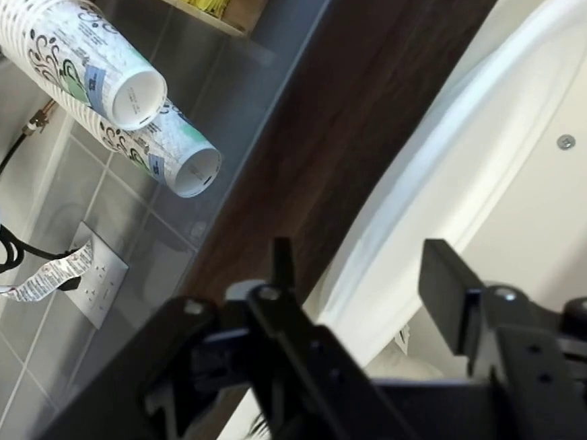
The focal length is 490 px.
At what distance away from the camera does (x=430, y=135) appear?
0.17 metres

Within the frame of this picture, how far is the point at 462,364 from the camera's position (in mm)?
478

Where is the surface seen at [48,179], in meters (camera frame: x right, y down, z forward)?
(-0.394, -0.066, 0.776)

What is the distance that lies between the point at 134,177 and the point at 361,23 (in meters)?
0.56

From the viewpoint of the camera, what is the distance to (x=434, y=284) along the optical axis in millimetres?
161

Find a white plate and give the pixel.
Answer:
(439, 174)

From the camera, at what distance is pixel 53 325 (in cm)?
79.2

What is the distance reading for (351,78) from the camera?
0.629 ft

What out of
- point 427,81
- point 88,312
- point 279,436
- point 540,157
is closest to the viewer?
point 279,436

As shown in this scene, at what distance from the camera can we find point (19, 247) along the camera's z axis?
0.68 metres

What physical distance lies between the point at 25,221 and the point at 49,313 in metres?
0.16

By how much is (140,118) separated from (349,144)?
0.31 metres

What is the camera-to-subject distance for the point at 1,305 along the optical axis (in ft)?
2.81

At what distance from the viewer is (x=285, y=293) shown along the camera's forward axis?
5.01 inches

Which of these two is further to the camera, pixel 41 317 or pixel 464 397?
pixel 41 317

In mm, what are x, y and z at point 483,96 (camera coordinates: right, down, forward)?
(62, -40, 165)

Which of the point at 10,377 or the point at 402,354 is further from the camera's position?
the point at 10,377

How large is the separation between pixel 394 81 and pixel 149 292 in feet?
1.90
